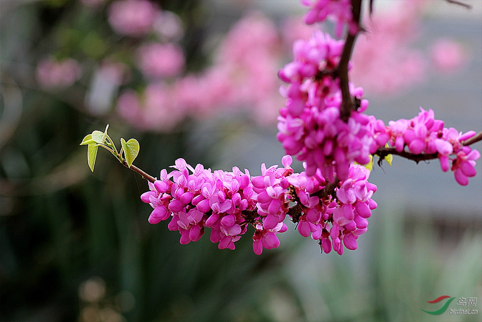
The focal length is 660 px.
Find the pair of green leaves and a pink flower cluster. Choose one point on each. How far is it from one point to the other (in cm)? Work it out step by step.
Pair of green leaves: at (110, 147), depth ≈ 42.4 cm
Pink flower cluster: at (260, 205), depth ≈ 36.9 cm
Difference across the image ≈ 10.1 cm
Depth difference = 42.4 - 36.9 = 5.5 cm
Straight-line distance = sqrt(difference across the image^2 + depth difference^2) = sqrt(10.1^2 + 5.5^2) = 11.5 cm
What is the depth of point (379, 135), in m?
0.365
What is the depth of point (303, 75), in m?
0.329
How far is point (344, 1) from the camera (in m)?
0.322
